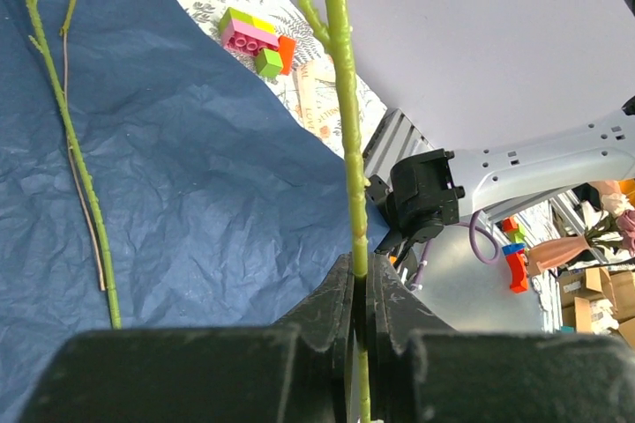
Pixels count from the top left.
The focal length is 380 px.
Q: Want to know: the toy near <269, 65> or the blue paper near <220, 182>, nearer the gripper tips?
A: the blue paper
